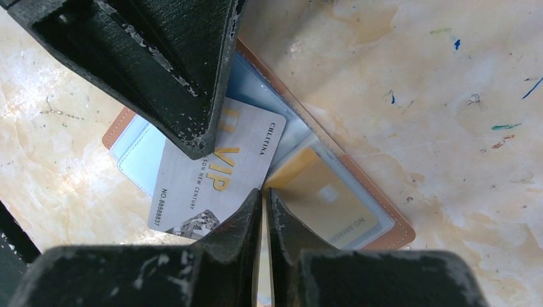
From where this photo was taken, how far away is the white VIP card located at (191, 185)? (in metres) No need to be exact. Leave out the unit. 0.15
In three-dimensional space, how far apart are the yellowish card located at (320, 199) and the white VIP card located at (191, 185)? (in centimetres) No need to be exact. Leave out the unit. 7
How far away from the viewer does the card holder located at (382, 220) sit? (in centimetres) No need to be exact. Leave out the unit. 15
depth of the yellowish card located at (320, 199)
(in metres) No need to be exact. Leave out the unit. 0.15
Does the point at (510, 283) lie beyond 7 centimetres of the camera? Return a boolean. True
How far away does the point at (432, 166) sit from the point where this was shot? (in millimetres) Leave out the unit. 138
